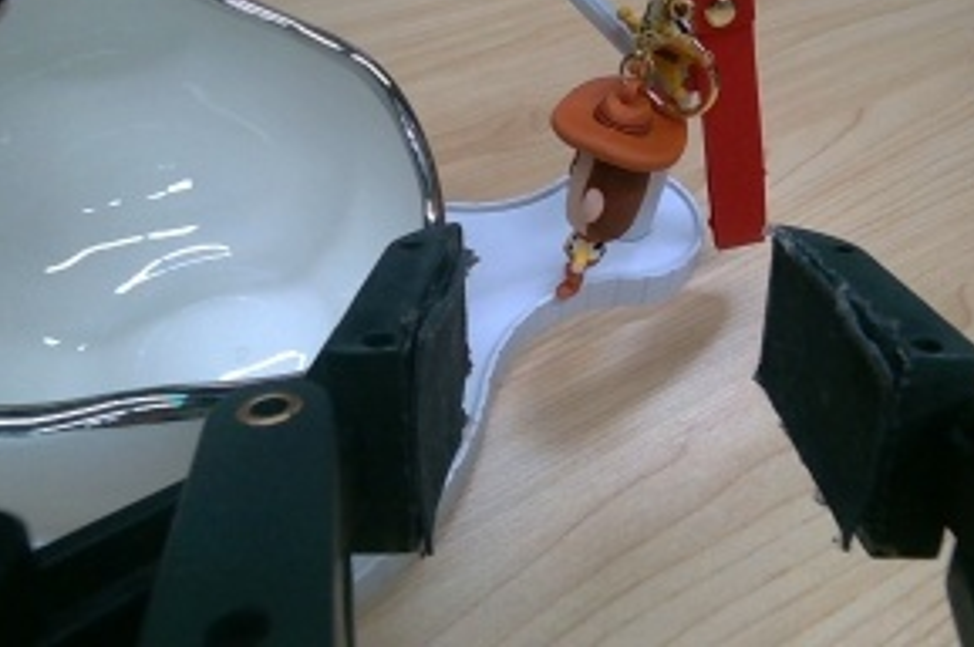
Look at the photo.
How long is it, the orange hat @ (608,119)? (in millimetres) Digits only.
36
